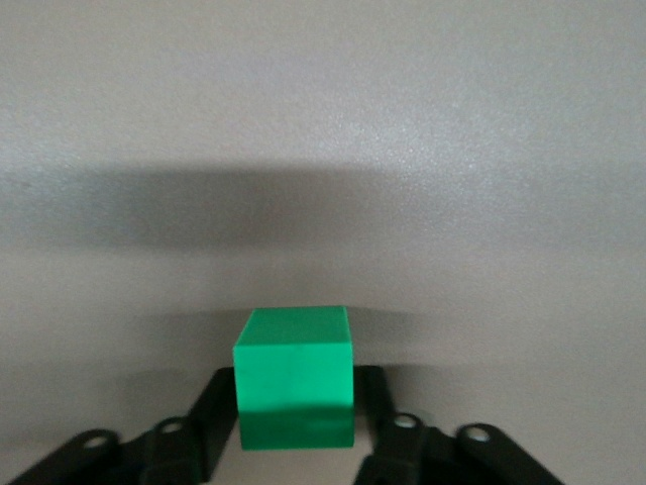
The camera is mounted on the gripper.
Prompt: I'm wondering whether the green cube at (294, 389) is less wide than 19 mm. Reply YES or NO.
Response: NO

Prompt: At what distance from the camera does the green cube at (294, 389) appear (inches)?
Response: Roughly 5 in

